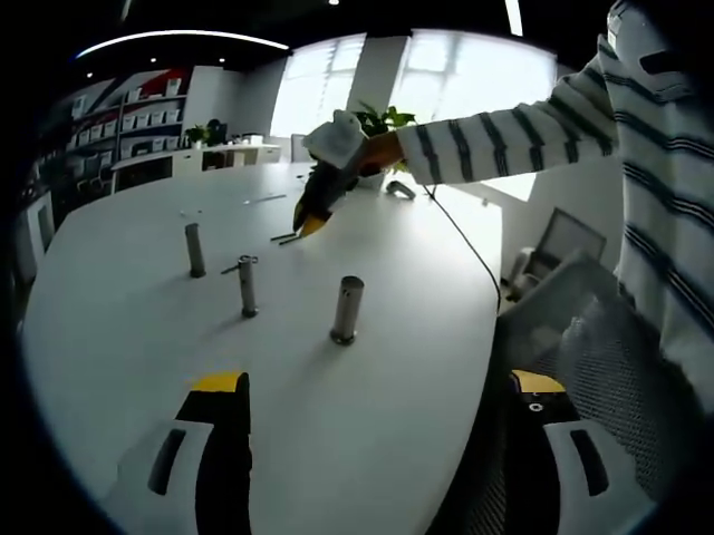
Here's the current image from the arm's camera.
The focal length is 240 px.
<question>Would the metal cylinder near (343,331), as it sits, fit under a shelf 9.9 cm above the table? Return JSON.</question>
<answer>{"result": true}</answer>
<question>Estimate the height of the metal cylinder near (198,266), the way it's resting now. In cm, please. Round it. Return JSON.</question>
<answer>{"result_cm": 6}</answer>
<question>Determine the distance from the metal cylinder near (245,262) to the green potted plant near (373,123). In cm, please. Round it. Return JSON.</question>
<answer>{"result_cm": 86}</answer>
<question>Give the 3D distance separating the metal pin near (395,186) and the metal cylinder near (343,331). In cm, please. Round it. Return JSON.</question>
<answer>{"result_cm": 81}</answer>
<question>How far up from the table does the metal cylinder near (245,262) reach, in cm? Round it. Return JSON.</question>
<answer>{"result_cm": 6}</answer>
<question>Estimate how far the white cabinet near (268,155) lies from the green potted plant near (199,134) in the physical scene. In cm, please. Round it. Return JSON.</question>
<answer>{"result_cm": 109}</answer>
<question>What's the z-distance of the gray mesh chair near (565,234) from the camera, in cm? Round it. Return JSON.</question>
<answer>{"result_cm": 111}</answer>
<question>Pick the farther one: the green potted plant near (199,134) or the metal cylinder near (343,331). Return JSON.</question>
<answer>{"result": "green potted plant"}</answer>
